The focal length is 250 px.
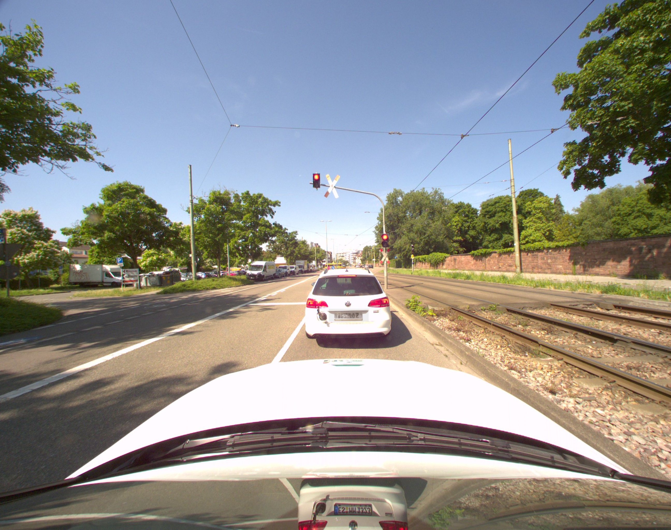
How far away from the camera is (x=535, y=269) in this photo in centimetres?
1891

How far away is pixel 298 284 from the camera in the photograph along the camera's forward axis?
2163 cm

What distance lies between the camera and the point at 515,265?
2135 centimetres

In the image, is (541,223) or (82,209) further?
(541,223)

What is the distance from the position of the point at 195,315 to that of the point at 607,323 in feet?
36.3

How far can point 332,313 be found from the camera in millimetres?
4390

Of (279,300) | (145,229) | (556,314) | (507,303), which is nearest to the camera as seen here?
(556,314)

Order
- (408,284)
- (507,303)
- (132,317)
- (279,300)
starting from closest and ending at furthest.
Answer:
(507,303), (132,317), (279,300), (408,284)

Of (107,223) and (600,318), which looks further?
(107,223)

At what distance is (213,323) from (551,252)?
21319 mm

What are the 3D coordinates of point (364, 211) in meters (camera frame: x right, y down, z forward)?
(2.01, -4.24, 20.81)

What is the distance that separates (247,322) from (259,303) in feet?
12.3

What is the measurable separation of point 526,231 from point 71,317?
279 ft

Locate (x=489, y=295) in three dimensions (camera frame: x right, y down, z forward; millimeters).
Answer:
(5657, 1196, 9491)

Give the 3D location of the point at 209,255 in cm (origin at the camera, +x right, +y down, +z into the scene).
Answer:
(-1807, -110, 3474)

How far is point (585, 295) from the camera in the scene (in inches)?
343

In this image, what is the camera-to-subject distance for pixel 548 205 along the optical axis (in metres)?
66.0

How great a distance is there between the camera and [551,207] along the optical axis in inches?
2665

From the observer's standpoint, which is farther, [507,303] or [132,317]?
[132,317]

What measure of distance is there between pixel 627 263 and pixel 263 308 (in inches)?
710

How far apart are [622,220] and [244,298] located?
250ft

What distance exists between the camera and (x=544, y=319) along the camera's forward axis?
6.00m

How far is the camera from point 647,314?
6.43m
